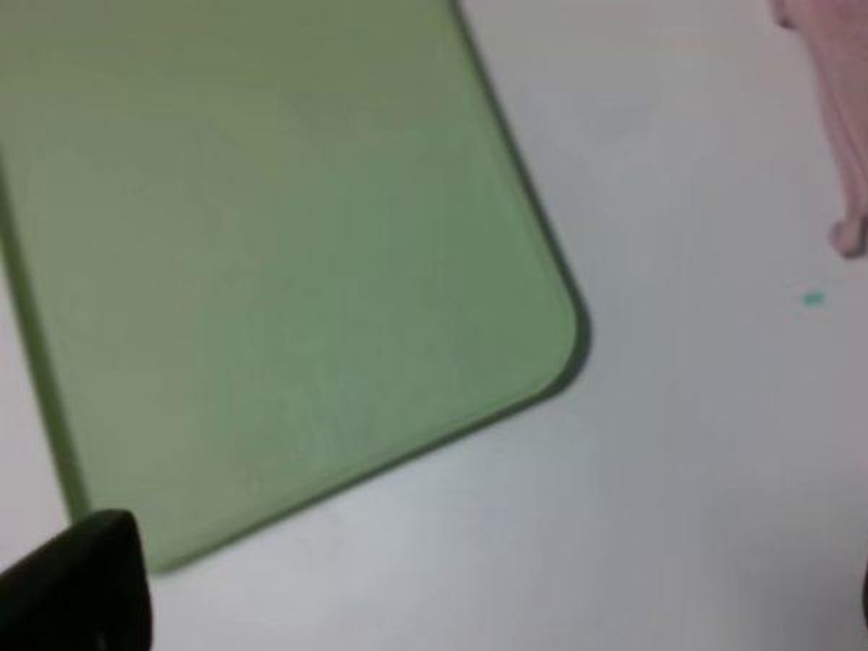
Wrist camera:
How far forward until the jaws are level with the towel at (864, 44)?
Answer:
30.6 cm
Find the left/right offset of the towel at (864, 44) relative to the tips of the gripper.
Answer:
right 17.1 cm
